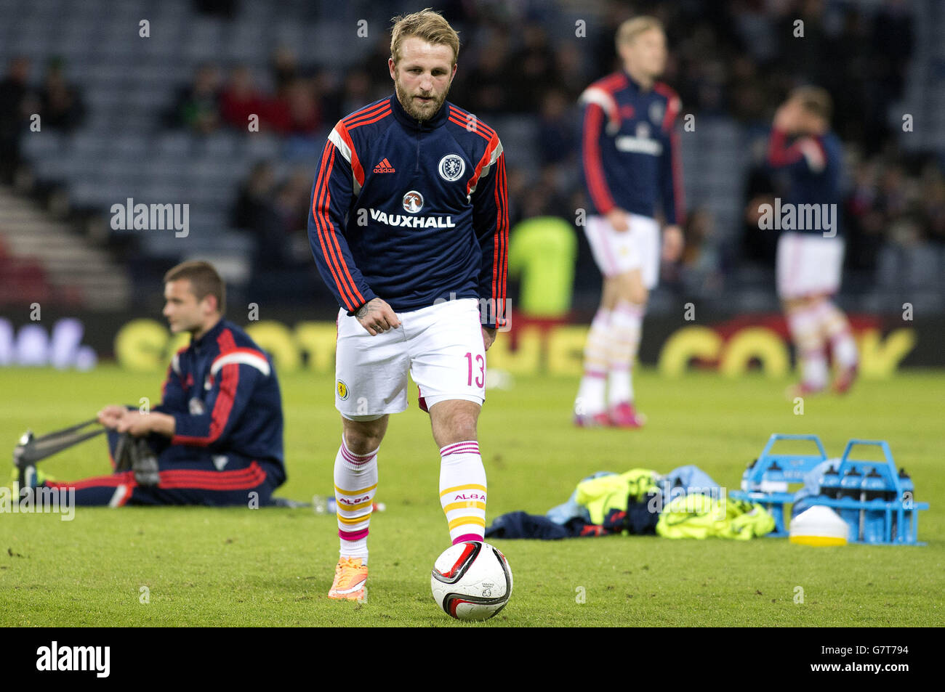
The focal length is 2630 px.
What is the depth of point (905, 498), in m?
11.828
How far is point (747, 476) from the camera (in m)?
12.492
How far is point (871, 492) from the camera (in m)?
11.930
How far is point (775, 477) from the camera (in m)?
12.617
